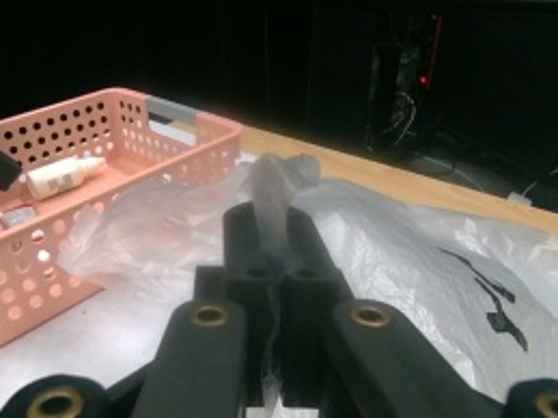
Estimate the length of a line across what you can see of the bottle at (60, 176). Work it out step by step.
True size: about 8.3 cm
Edges: (28, 188), (103, 160)
Size in pixels = sqrt((103 - 28)^2 + (188 - 160)^2) = 80 px
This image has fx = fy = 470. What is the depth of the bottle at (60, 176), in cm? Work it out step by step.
Depth = focal length * true size / size in pixels = 470 * 8.3 / 80 = 48.8 cm
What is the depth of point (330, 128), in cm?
158.6
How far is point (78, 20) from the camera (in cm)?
117.1
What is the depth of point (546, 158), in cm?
153.7
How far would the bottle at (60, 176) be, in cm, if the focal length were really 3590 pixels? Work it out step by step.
Depth = focal length * true size / size in pixels = 3590 * 8.3 / 80 = 372.5 cm
